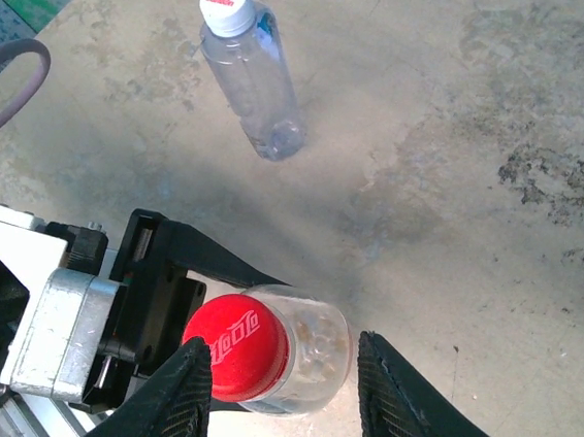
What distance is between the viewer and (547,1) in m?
0.410

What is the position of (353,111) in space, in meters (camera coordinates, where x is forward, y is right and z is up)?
(0.412, 0.062, 0.108)

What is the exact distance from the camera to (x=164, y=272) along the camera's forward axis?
0.660ft

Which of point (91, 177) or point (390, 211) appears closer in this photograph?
point (390, 211)

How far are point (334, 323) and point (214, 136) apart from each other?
0.968ft

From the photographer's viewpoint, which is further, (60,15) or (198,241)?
(60,15)

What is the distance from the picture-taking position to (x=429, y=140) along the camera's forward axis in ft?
1.271

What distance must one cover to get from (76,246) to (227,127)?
307mm

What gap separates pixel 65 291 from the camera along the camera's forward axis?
134 millimetres

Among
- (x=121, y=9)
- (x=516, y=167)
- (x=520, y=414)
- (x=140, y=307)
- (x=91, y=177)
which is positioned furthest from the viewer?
(x=121, y=9)

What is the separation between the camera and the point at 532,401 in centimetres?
30.8

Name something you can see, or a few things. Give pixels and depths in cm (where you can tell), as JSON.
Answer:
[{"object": "clear bottle", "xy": [309, 369]}, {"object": "white cap", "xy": [228, 4], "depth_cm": 24.5}]

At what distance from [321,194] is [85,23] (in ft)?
1.347

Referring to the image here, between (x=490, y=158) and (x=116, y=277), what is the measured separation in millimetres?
330

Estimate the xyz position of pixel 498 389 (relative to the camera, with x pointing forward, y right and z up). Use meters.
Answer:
(0.315, 0.160, -0.132)

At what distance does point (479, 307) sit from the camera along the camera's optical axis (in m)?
0.335

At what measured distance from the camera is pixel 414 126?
0.395 meters

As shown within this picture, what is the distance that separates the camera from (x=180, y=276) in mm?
222
